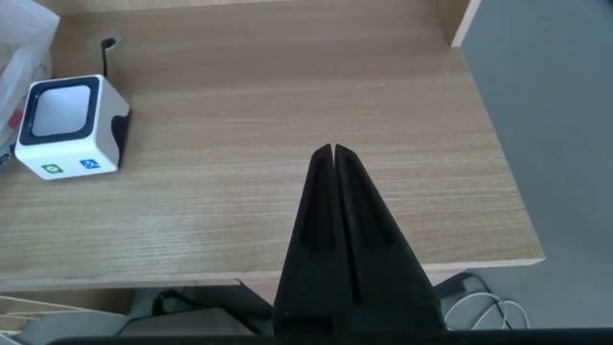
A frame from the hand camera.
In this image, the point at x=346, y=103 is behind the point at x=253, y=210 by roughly 7.5 cm.
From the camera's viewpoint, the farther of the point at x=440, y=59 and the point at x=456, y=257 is the point at x=440, y=59.
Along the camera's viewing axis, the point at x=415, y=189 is 37.2 cm out.
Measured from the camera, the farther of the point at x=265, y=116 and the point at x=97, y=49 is the point at x=97, y=49.
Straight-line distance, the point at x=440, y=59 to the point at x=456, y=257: 30.2 cm.
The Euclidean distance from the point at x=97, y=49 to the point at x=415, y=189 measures 52.1 cm.
